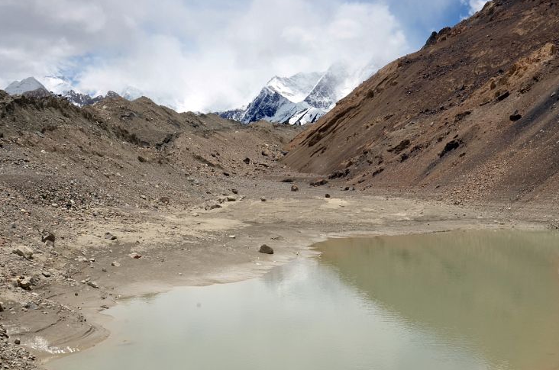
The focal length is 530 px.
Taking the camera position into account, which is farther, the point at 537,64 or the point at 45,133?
the point at 537,64

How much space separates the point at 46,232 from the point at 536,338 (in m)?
13.2

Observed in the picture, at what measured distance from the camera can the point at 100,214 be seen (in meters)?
19.8

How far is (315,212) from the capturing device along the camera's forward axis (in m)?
25.7

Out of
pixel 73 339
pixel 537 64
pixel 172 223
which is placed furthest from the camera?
pixel 537 64

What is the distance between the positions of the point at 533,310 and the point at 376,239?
980 cm

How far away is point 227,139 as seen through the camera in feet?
198

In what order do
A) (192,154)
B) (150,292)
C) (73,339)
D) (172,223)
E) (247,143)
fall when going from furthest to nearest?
1. (247,143)
2. (192,154)
3. (172,223)
4. (150,292)
5. (73,339)

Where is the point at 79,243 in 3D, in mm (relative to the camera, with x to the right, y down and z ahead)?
(-5961, 1751, 15935)

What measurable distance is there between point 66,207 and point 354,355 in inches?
544

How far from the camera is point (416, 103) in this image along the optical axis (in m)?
49.9

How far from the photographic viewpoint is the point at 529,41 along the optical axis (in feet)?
153

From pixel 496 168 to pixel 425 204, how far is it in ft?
16.4

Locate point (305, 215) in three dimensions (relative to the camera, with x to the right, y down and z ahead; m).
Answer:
(1.25, 1.44, 25.06)

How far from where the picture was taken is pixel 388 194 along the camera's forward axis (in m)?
34.0

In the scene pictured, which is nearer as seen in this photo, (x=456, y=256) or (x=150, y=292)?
(x=150, y=292)

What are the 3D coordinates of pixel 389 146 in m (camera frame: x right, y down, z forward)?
(8.88, -3.15, 42.97)

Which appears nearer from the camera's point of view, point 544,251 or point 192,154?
point 544,251

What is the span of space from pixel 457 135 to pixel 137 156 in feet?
70.3

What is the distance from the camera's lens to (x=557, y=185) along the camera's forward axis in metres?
25.2

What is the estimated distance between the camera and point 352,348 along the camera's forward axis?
958cm

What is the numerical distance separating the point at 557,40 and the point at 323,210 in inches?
1181

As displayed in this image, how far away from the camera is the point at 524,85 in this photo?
36.6 metres
